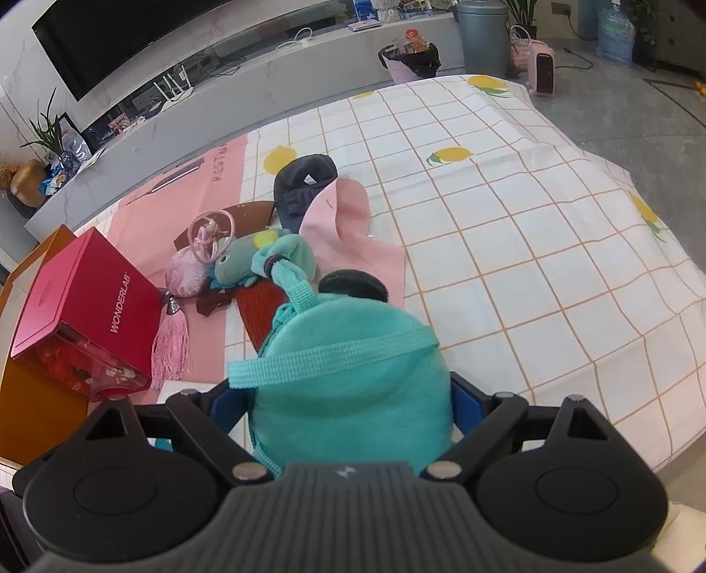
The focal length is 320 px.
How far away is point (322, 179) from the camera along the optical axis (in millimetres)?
315

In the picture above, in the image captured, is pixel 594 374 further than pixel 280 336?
Yes

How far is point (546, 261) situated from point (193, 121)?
67.41 inches

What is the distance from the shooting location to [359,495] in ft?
0.164

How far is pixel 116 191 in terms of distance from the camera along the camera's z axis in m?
1.567

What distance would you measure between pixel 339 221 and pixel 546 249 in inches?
6.57

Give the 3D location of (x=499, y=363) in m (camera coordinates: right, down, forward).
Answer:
(0.098, 0.042, 0.195)

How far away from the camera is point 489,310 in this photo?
8.55 inches

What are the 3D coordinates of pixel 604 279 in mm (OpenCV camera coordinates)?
(197, -14, 198)

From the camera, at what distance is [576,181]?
0.818 ft

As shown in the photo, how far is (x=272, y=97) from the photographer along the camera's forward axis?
136.1 cm

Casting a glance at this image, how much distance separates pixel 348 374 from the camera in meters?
0.102

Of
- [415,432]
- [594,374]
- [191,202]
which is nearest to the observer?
[415,432]

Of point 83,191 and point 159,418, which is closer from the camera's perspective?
point 159,418

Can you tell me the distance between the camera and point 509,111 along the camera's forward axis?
33.7cm

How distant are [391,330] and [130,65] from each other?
6.729ft

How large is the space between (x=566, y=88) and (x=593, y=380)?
5.255ft

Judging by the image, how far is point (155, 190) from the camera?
1.523 ft

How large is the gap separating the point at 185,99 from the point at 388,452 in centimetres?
174.8

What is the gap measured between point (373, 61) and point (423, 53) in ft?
1.201

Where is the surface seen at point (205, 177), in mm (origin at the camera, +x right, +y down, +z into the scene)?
(-206, -174, 429)

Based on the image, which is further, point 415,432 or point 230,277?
point 230,277

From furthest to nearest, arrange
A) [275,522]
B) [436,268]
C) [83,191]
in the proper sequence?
[83,191] → [436,268] → [275,522]
